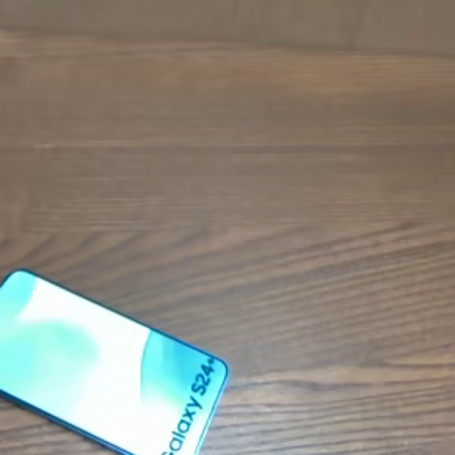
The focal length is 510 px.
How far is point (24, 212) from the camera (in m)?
0.375
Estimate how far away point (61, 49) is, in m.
0.499
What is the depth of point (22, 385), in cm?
29.3
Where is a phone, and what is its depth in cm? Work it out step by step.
Location: (68, 356)
Edge pixels: (63, 424), (115, 311)
Size in the image = √((115 - 63)² + (424 - 311)²) = 124 px
Real size ≈ 7.2 cm
Distance = focal length × real size / size in the image = 510 × 7.2 / 124 = 29.6 cm
